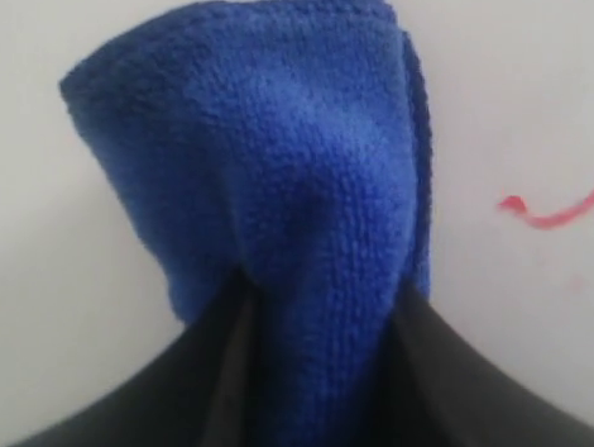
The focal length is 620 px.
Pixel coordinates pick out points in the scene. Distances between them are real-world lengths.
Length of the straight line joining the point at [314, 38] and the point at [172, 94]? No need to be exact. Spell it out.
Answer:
one inch
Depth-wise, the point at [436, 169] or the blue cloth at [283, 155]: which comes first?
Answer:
the blue cloth at [283, 155]
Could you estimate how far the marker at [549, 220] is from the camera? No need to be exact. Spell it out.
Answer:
five inches
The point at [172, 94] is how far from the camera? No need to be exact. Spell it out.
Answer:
four inches
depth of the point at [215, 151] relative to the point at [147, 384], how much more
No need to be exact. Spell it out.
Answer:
one inch
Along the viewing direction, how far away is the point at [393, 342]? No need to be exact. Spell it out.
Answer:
four inches
